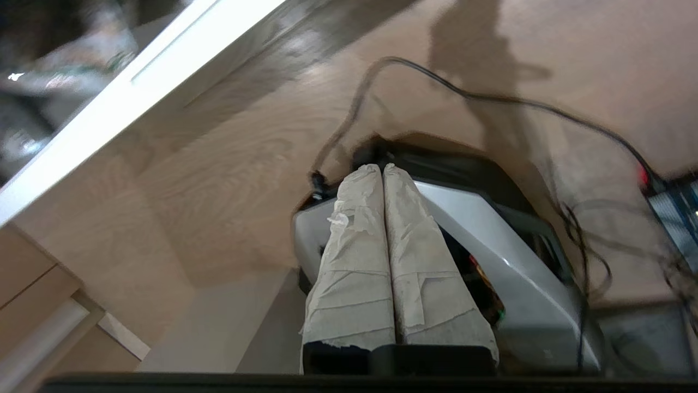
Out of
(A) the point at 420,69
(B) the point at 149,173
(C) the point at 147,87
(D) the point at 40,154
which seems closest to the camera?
(C) the point at 147,87

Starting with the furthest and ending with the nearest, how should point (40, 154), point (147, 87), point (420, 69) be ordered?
1. point (420, 69)
2. point (40, 154)
3. point (147, 87)

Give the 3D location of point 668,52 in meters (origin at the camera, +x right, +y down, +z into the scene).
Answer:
(0.542, -0.242, 0.589)

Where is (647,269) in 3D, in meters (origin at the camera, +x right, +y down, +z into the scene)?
(0.724, 0.178, 0.841)

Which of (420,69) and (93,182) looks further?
(93,182)

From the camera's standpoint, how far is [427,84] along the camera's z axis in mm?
737

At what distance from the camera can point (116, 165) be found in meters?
1.185

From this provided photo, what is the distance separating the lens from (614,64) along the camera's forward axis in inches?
24.39

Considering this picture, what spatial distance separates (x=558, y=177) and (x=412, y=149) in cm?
32.6

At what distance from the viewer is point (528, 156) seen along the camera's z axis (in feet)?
2.507

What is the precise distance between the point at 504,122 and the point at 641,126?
0.807ft

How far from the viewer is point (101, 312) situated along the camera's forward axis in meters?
1.967

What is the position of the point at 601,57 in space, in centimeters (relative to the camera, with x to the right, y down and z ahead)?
(45.1, -24.6, 61.9)

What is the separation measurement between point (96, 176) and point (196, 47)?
113.7 centimetres

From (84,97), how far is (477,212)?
61.2 centimetres

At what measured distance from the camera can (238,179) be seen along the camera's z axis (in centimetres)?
106.2

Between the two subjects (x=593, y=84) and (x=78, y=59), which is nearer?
(x=78, y=59)

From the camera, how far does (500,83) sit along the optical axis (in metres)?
0.693

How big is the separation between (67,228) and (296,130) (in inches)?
51.99

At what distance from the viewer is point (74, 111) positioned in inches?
19.67

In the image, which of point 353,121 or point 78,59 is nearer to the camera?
point 78,59

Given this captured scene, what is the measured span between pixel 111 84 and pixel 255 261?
921mm

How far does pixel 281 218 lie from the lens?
3.632 ft
